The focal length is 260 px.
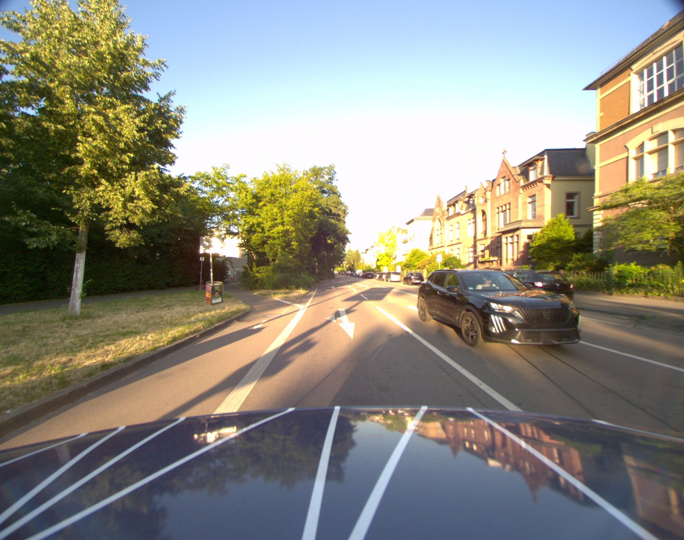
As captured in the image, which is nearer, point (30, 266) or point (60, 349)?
point (60, 349)

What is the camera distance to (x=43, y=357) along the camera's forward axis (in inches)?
180

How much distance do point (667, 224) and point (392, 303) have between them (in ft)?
47.2

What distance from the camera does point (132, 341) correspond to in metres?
5.74

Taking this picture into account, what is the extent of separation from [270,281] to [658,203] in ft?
78.7

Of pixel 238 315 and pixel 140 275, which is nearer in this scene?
pixel 238 315

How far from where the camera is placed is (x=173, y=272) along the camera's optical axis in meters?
25.3

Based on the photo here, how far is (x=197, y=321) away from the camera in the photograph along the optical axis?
822 centimetres

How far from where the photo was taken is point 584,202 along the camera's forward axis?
81.7 feet

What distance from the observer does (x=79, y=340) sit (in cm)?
590

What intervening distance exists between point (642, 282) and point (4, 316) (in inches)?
1080

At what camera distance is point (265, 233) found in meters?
28.0

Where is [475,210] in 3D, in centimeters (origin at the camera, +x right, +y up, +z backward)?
(1861, 824, -3659)

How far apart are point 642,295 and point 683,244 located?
4.23 m

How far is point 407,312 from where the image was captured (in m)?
10.0

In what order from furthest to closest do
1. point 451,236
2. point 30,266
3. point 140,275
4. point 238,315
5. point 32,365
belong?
point 451,236, point 140,275, point 30,266, point 238,315, point 32,365

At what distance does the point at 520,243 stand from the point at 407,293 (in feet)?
50.5

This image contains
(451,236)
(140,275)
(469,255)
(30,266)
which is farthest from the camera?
(451,236)

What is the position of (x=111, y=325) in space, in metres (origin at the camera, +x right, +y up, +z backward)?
(-6.85, -1.65, -7.47)

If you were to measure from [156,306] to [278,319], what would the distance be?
6.61 metres

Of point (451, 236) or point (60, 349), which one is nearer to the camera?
point (60, 349)

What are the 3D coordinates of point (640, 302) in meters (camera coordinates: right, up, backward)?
(13.18, -1.47, -11.59)

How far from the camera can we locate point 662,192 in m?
11.4
